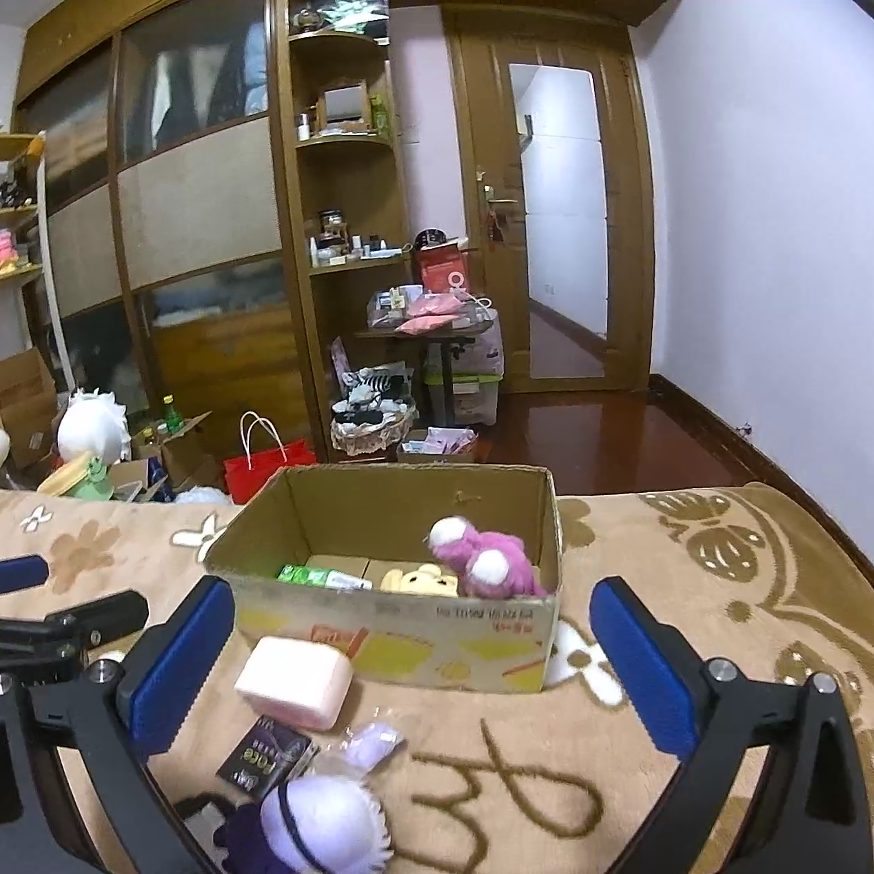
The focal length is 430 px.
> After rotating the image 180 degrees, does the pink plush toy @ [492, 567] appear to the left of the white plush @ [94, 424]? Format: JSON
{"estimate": "yes"}
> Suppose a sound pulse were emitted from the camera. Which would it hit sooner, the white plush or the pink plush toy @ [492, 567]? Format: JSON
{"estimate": "the pink plush toy"}
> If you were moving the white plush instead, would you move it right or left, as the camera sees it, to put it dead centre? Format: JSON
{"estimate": "right"}
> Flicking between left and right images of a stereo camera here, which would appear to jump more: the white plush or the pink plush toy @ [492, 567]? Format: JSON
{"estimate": "the pink plush toy"}
